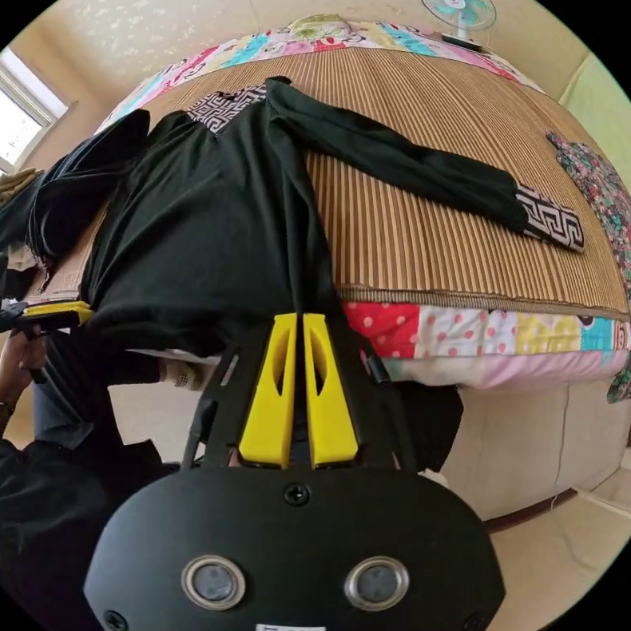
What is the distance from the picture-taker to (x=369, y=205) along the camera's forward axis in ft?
0.710

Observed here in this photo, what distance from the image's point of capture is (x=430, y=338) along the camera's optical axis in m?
0.191

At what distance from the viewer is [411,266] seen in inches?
7.66

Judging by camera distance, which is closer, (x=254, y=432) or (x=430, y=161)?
(x=254, y=432)

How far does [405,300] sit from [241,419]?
0.168 meters

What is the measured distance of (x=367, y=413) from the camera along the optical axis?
0.070 meters

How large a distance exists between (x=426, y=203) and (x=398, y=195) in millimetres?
33

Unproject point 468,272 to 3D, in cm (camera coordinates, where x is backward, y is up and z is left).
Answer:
(-19.1, 4.2, -15.0)

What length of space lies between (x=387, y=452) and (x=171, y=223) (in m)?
0.300

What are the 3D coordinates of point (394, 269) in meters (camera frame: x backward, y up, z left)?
(-0.196, 0.042, -0.073)

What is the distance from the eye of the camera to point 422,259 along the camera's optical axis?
196 mm

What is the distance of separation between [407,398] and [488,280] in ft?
0.467

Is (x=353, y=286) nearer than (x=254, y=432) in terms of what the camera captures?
No

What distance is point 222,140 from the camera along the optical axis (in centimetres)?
25.1

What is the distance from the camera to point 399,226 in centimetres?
20.6

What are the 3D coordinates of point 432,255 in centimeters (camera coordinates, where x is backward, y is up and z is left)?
(-19.7, 5.8, -11.3)

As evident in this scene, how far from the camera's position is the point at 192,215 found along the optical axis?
22.6 cm

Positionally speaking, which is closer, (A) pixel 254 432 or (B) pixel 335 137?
(A) pixel 254 432

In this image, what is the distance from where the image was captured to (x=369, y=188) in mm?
223

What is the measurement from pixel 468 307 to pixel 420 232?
8.5 cm

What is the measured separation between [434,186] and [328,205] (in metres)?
0.118
